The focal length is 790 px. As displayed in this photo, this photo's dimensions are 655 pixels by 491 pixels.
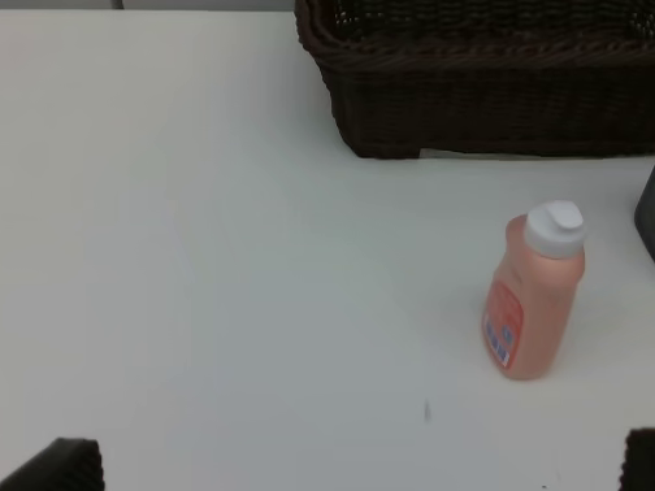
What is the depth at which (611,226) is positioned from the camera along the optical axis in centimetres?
51.9

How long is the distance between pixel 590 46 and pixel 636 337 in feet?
0.568

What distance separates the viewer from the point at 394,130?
21.19 inches

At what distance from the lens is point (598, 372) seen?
445 mm

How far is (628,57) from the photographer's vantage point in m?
0.467

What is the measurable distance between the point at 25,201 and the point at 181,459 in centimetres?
22.2

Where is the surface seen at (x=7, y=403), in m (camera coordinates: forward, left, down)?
(0.426, 0.171, 0.085)

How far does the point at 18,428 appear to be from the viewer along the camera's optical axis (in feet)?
1.367

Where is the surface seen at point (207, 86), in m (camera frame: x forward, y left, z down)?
(0.613, 0.093, -0.123)

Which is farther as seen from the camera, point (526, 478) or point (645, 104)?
point (645, 104)

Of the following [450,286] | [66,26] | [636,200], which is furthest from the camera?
[66,26]

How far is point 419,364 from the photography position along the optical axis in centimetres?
44.6

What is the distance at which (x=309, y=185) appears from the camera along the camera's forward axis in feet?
1.778

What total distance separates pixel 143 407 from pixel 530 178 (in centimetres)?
30.1

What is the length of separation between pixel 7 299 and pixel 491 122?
326 millimetres

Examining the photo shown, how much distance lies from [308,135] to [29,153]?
196 millimetres

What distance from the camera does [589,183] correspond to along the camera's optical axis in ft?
1.790

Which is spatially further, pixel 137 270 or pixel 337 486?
pixel 137 270

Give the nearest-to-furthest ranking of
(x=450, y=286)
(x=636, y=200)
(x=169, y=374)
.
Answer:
(x=169, y=374)
(x=450, y=286)
(x=636, y=200)

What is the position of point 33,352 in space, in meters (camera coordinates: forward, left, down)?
(0.448, 0.166, 0.060)

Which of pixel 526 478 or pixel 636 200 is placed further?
pixel 636 200

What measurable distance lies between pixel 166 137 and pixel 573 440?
34.2 centimetres

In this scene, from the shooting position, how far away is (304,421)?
1.380 feet
